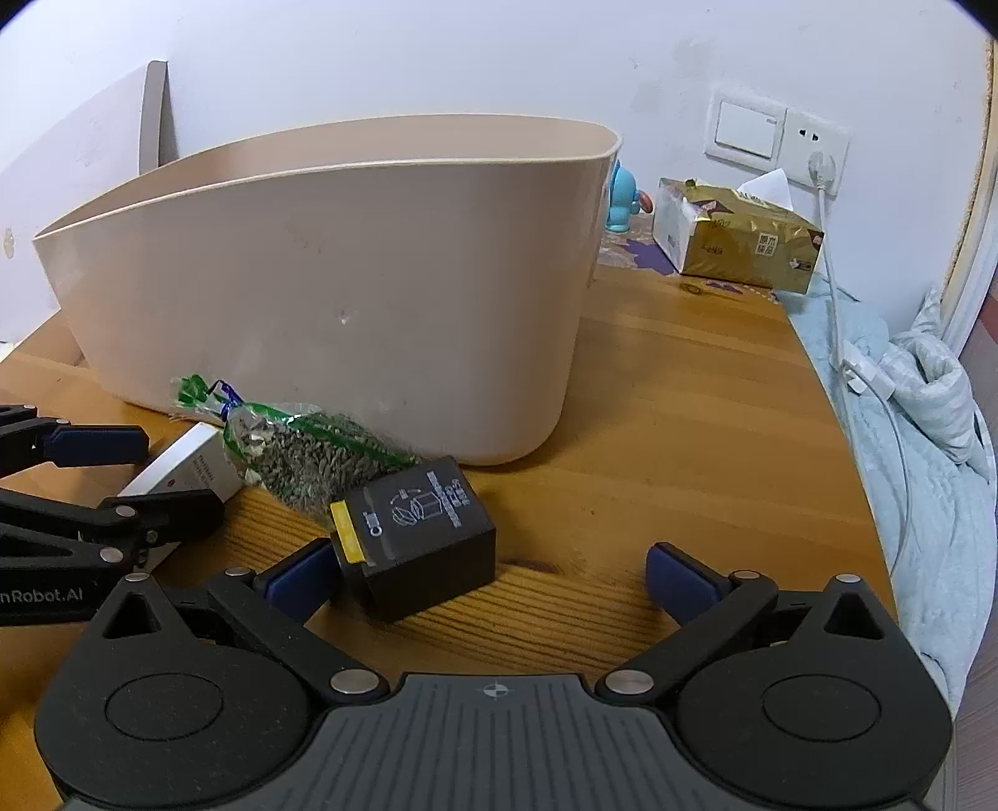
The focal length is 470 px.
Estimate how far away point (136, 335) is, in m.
0.15
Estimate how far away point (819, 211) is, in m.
0.40
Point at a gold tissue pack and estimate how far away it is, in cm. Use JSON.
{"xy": [736, 250], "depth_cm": 32.1}
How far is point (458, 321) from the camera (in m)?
0.12
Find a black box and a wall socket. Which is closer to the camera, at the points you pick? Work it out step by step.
Black box: at (418, 531), depth ≈ 12.7 cm
Wall socket: at (811, 150), depth ≈ 36.0 cm
Compare the depths: 12.7 < 36.0
Answer: black box
